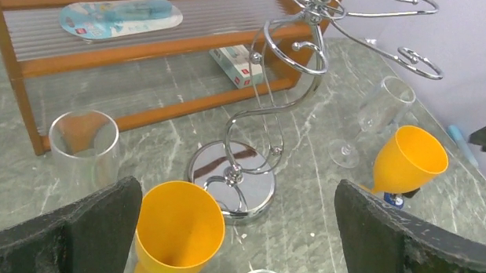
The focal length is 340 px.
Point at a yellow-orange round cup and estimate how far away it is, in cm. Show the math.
Position in the image: (400, 169)
Edge pixels: (374, 180), (436, 140)
Size in the image = √((436 − 374)² + (180 − 140)²) = 74 px
Actual size ≈ 10.8 cm
Depth = focal length × actual size / size in the image = 340 × 10.8 / 74 = 49.6 cm
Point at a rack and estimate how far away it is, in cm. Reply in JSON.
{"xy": [44, 54], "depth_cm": 39.3}
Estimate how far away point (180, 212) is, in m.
0.355
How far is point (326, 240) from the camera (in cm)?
53.3
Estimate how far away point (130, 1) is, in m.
0.487
